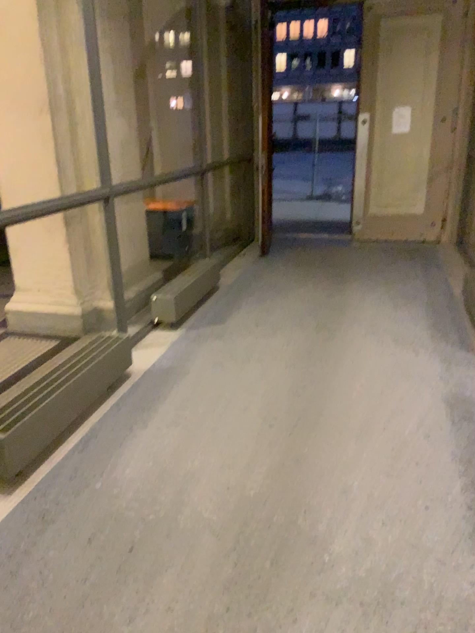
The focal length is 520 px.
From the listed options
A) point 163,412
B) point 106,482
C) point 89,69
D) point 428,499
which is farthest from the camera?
point 89,69

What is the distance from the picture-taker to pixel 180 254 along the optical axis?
16.2ft

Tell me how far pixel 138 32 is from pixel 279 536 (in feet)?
13.0

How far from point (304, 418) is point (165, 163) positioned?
3.00 m

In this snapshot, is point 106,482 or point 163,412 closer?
point 106,482

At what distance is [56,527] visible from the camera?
2064 mm

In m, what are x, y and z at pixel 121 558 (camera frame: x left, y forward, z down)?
(0.42, 1.90, 0.90)

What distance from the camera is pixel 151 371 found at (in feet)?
10.8

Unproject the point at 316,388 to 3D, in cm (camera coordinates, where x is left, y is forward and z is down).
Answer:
(-47, 304, 46)

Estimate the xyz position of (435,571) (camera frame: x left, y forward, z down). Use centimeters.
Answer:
(-69, 183, 91)

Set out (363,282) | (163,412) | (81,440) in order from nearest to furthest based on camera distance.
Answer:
(81,440) → (163,412) → (363,282)

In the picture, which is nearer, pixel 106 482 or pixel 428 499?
pixel 428 499

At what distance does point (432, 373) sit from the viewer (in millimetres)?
3160

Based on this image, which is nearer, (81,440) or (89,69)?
(81,440)

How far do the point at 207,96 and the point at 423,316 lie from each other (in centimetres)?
285

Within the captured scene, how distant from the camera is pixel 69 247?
4.19m

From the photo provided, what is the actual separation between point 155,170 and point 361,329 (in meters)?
2.34

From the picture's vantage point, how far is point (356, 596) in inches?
68.4

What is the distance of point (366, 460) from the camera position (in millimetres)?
2410

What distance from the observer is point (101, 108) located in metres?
3.97

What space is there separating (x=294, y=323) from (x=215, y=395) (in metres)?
1.18

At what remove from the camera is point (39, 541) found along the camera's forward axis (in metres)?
2.00

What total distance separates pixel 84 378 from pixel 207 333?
1.24 meters
